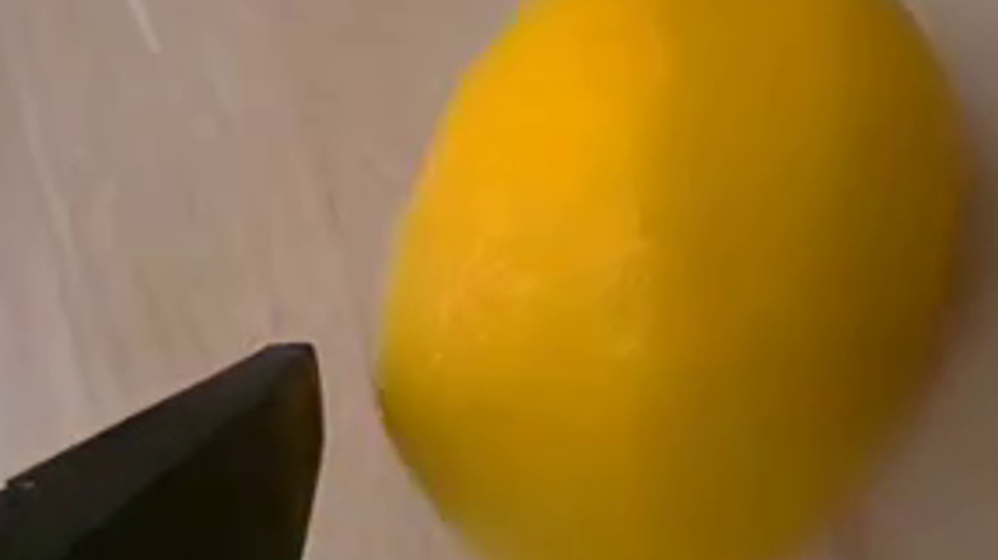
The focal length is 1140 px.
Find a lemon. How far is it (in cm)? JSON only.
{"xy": [670, 264], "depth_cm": 8.6}
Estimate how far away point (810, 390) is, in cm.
9.0
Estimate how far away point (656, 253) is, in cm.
8.6
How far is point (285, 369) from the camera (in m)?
0.098
